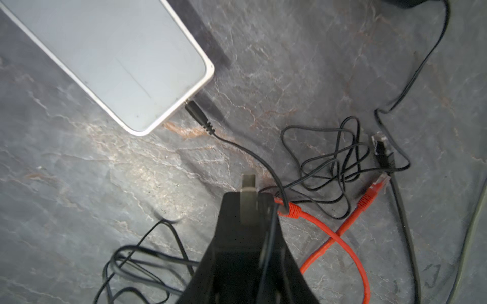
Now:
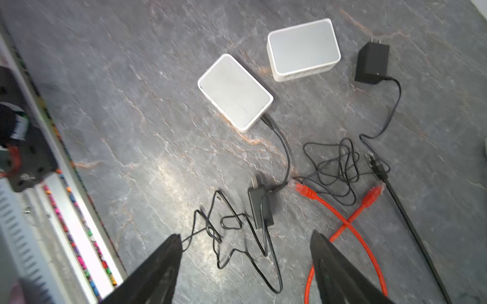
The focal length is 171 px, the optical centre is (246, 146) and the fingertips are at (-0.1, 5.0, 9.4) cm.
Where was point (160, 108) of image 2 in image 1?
out of view
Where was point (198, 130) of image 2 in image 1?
[58, 118]
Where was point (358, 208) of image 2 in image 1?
[351, 214]
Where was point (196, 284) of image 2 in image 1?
out of view
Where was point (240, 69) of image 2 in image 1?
out of view
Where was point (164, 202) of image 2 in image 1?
[26, 264]
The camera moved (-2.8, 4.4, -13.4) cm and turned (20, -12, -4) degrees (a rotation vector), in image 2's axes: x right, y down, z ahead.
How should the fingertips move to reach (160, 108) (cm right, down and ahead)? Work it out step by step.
Match in image 1: out of view, so can't triangulate
Depth ≈ 28.4 cm
Right of the camera ≈ -14.2 cm
Down from the camera ≈ -5.9 cm
Offset = (right, down, depth) − fingertips = (-14.2, -5.9, 28.4) − (-0.1, 5.0, 9.4) = (-14.1, -10.9, 19.0) cm
Between the fingers? no
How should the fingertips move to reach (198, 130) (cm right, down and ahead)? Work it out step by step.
Match in image 1: (58, 118)
Lens distortion: small
With the camera's turn undone = (58, 118) rotated by (-20, 12, 4) degrees = (124, 168)
Parallax in x = 124 − 198 = -74 px
Pixels from centre = 124 − 246 = -122 px
Depth = (focal length × move right − pixels from centre × move ahead) ÷ parallax = (171 × (-2.8) − (-122) × (-13.4)) ÷ (-74) = (-478.8 − 1634.8) ÷ (-74) = -2113.6 ÷ (-74) = 28.6 cm
Right of the camera ≈ -7.8 cm
Down from the camera ≈ -2.5 cm
Offset = (right, down, depth) − fingertips = (-7.8, -2.5, 28.6) − (-0.1, 5.0, 9.4) = (-7.7, -7.5, 19.2) cm
Between the fingers? no
